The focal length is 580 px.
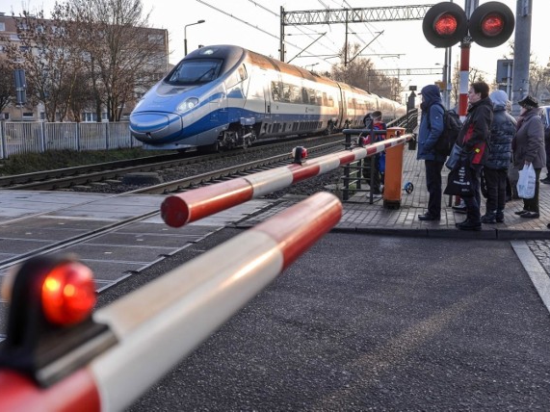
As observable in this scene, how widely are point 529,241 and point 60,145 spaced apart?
17.5 m

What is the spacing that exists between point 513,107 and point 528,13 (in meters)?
1.50

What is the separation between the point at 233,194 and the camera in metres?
2.38

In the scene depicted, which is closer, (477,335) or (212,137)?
(477,335)

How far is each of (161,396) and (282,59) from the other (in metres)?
33.7

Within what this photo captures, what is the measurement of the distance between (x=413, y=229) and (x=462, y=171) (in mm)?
1016

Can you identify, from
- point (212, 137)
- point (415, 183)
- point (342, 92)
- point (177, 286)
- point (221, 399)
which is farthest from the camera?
point (342, 92)

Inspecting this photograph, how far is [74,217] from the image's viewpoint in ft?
26.5

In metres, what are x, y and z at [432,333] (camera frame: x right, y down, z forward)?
(1.04, 0.84, 3.82)

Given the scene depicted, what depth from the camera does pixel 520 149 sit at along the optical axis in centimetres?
846

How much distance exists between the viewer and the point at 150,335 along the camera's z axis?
92 centimetres

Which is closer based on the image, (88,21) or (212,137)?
(212,137)

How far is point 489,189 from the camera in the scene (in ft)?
24.4

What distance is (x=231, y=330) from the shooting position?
12.7ft

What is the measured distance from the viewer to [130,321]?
3.02 feet

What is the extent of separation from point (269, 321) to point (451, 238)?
3588mm

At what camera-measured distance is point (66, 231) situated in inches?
276

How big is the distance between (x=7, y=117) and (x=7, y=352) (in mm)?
83598

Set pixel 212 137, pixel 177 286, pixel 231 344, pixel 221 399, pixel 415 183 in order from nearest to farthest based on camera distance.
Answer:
pixel 177 286, pixel 221 399, pixel 231 344, pixel 415 183, pixel 212 137

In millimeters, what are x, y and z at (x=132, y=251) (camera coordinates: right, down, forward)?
(-1474, 473, 5972)

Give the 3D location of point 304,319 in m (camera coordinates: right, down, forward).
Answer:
(0.21, 0.80, 4.10)

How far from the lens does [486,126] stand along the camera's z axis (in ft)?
23.2
